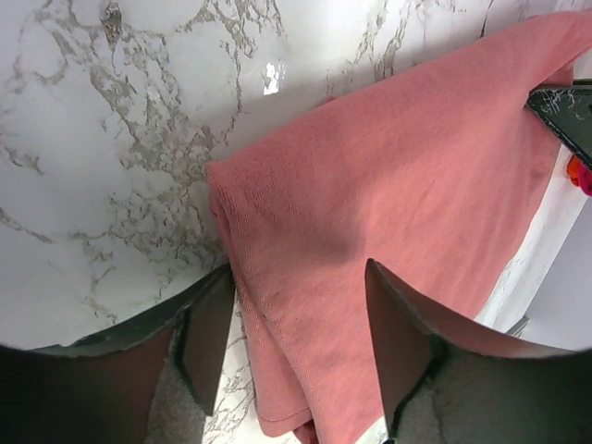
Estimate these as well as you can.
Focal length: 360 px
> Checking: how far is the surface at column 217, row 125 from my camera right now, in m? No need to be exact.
0.12 m.
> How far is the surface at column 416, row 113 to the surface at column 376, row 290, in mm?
75 mm.
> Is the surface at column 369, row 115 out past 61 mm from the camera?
Yes.
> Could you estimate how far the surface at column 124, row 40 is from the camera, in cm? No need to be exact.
9 cm.
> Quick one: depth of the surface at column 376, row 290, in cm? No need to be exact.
12 cm.
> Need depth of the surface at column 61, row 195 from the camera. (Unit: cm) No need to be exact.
10 cm.
